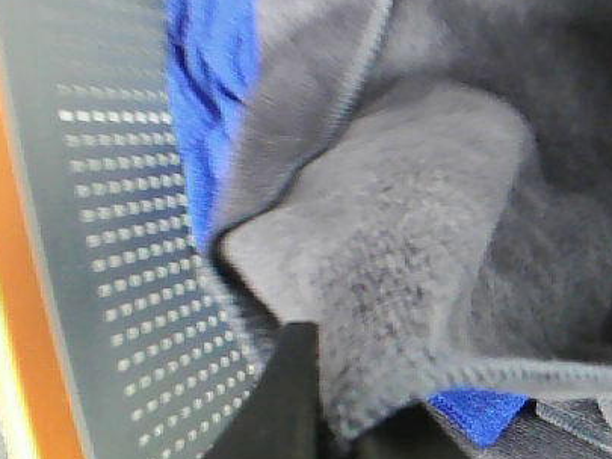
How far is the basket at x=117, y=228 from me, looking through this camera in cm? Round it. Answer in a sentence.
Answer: That's 32 cm.
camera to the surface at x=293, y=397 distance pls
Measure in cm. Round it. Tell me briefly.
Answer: Estimated at 9 cm.
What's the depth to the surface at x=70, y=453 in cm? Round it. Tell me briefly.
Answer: Roughly 27 cm.
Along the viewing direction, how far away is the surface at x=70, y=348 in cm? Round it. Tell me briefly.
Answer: Depth: 28 cm.
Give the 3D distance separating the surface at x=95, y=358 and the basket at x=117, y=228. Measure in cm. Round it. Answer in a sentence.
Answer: The distance is about 6 cm.
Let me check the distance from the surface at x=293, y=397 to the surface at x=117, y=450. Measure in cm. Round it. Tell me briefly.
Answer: Somewhere around 22 cm.
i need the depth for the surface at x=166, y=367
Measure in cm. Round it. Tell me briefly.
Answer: 33 cm, roughly.
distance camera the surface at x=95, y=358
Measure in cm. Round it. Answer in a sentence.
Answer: Its depth is about 29 cm.
